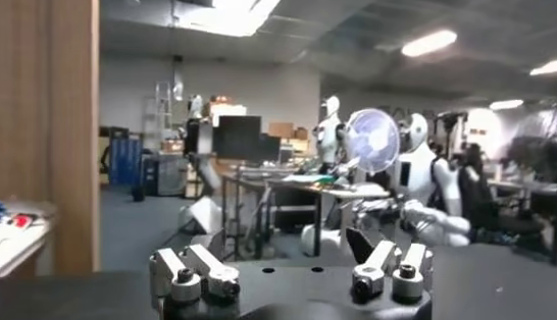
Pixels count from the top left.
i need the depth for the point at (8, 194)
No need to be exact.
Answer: 4 feet
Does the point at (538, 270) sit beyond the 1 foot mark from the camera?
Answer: yes
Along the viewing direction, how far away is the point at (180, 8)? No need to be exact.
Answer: 18 feet
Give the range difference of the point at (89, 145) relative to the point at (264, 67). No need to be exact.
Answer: -21 feet
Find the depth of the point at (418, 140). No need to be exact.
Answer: 7 feet
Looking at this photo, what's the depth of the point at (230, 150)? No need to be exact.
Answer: 8 feet
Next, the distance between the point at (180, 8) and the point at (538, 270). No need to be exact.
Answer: 20 feet
